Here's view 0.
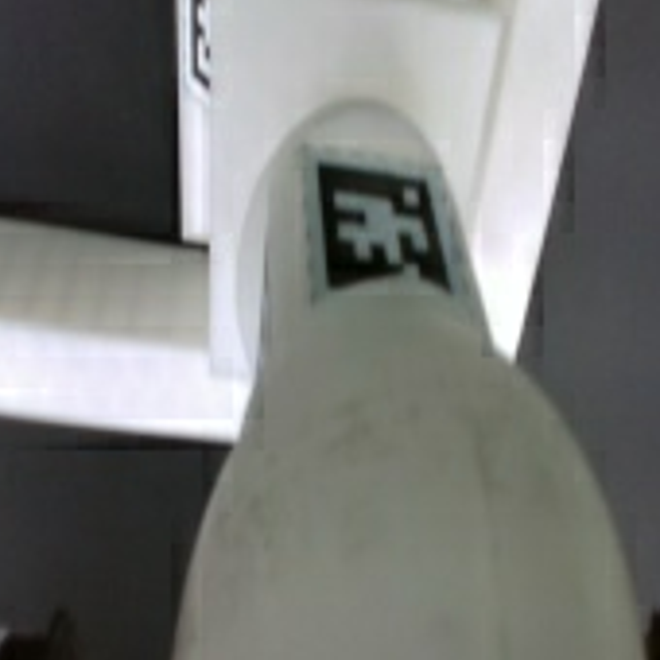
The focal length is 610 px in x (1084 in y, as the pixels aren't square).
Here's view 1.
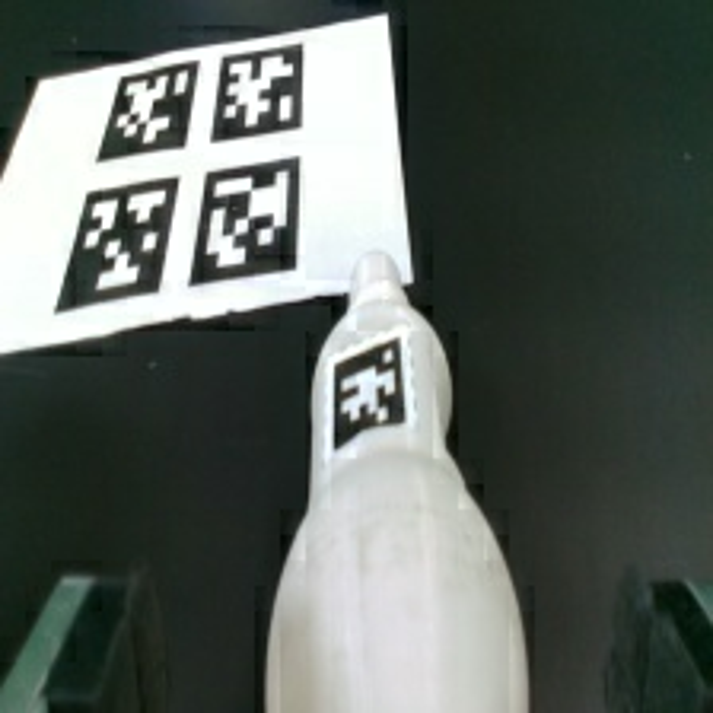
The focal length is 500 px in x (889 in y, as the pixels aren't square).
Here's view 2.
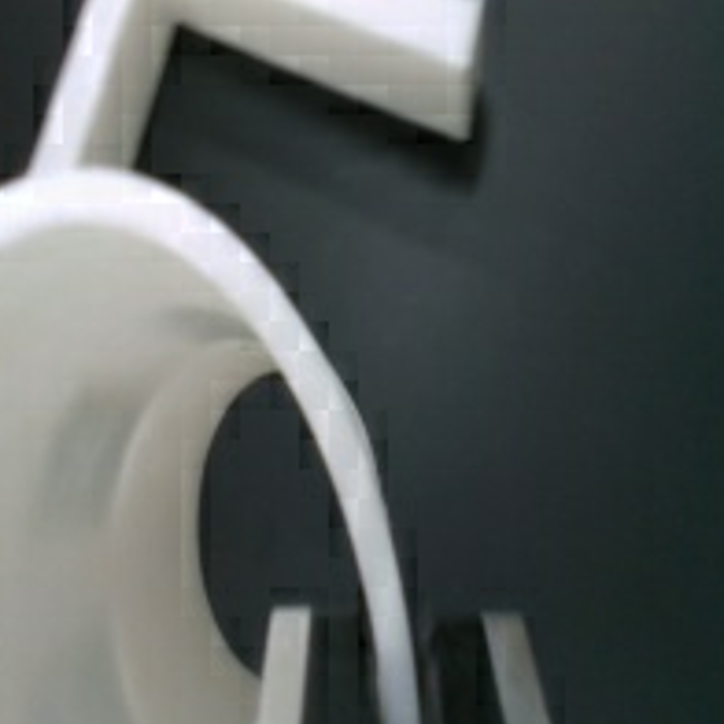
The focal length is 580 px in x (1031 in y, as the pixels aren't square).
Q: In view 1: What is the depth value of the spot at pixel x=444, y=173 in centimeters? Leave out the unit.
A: 23.9
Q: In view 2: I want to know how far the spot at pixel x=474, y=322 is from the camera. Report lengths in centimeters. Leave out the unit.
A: 24.5
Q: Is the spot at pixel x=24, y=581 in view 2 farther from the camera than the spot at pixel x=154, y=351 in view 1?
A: no
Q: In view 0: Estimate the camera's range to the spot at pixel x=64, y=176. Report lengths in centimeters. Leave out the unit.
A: 19.7
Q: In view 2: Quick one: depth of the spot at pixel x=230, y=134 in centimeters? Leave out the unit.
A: 28.3
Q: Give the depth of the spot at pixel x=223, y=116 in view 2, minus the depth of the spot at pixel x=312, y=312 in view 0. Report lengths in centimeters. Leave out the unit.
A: 19.0
